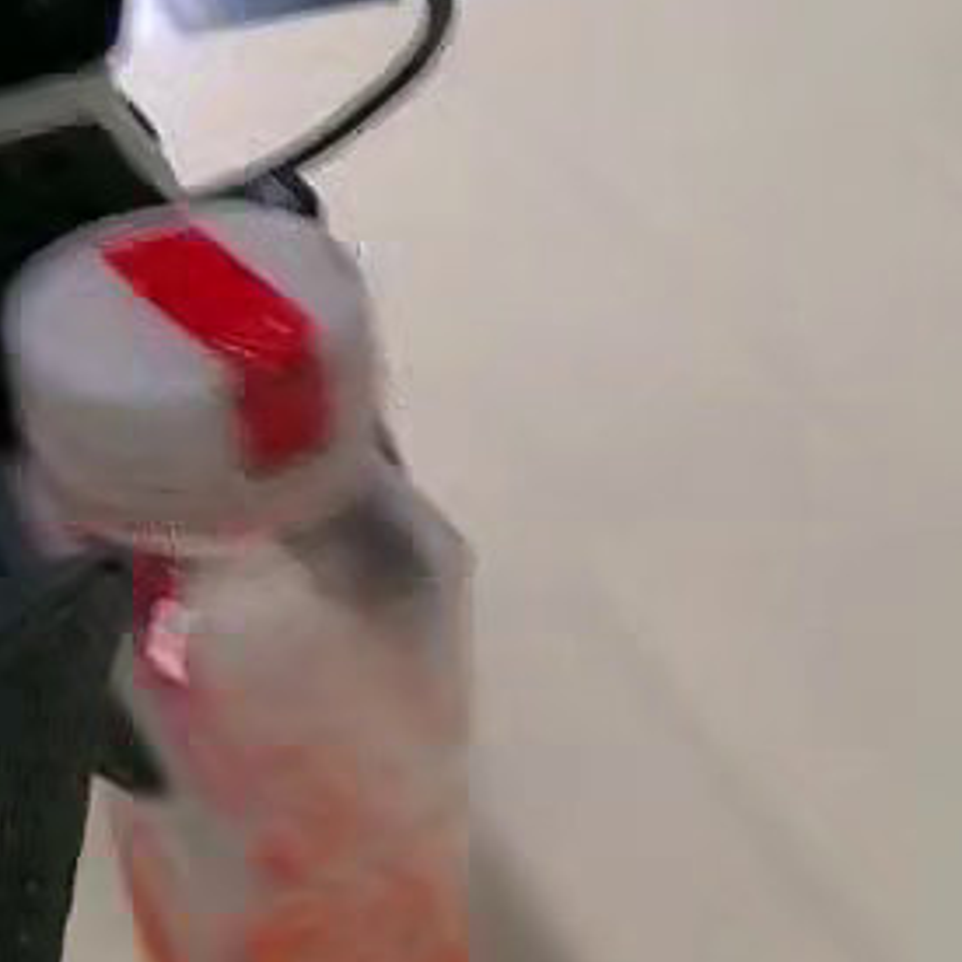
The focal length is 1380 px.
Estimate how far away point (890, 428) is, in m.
0.442
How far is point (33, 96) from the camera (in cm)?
20.6
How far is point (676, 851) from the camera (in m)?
0.314
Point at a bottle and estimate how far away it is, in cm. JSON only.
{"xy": [194, 344], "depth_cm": 14.7}
